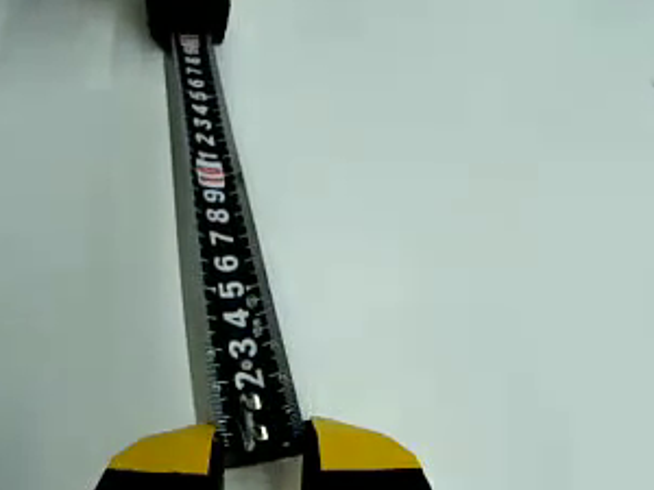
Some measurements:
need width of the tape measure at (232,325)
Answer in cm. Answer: 3
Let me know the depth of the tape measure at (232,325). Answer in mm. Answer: 139
